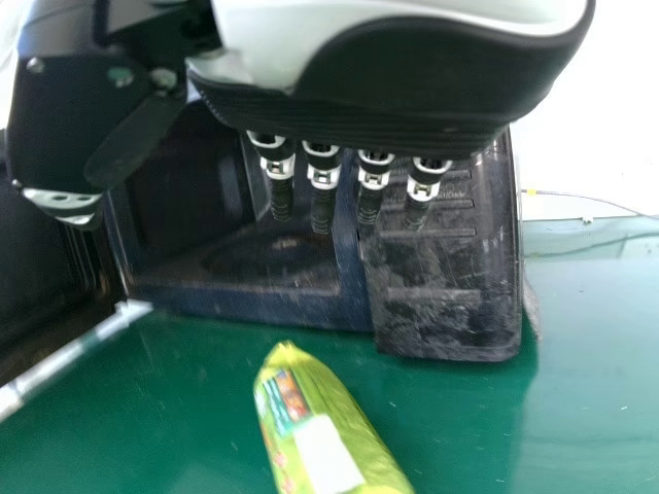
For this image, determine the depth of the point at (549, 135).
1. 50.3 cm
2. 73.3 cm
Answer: 1. 50.3 cm
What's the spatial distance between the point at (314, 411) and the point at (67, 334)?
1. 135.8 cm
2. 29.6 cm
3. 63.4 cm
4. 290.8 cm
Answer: 2. 29.6 cm
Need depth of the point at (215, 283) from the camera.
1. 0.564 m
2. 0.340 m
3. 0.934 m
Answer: 2. 0.340 m
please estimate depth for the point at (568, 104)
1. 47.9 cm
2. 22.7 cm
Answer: 1. 47.9 cm
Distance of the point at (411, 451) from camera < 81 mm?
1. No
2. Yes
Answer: 1. No
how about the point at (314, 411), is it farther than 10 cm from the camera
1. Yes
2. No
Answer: 1. Yes
